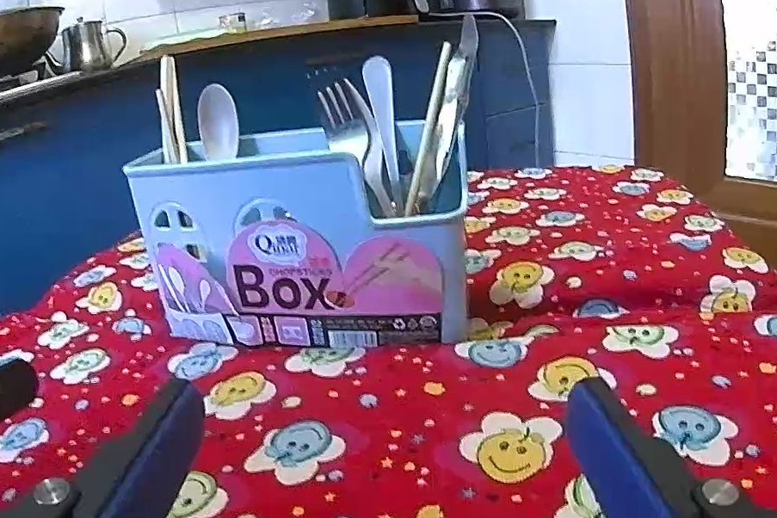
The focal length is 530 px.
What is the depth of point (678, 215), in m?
0.389
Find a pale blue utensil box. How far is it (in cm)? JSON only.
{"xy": [283, 182], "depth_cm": 25.3}
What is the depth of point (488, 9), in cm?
144.1
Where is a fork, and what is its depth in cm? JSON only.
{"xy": [349, 132], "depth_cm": 29.6}
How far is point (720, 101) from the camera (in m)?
1.220
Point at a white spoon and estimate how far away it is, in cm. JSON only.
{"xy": [216, 112], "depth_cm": 30.6}
